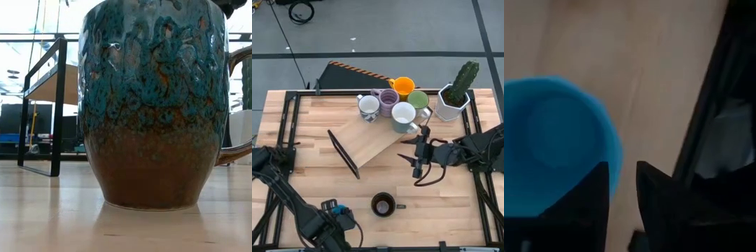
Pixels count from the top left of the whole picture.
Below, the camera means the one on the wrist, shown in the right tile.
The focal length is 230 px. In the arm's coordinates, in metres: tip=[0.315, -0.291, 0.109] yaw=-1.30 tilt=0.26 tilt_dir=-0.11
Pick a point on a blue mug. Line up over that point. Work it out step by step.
Blue mug: pixel (533, 144)
Going straight down, the gripper lands at: (602, 139)
Offset right in the image ≈ -0.063 m
Offset up in the image ≈ -0.002 m
Image right, in the arm's axes = (cos(yaw), sin(yaw)) = (cos(-1.30), sin(-1.30)) = (0.267, -0.964)
Image up, in the arm's axes = (-sin(yaw), cos(yaw)) = (0.964, 0.267)
Move = offset right × image right + offset up × image up = -0.063 × (0.267, -0.964) + (-0.002) × (0.964, 0.267) = (-0.019, 0.060) m
New position = tip + move = (0.315, -0.291) + (-0.019, 0.060) = (0.296, -0.231) m
Distance to move = √((-0.019)² + 0.060²) = 0.063 m
Lined up to begin with (within 0.02 m)? 0.063 ≥ 0.02, so no
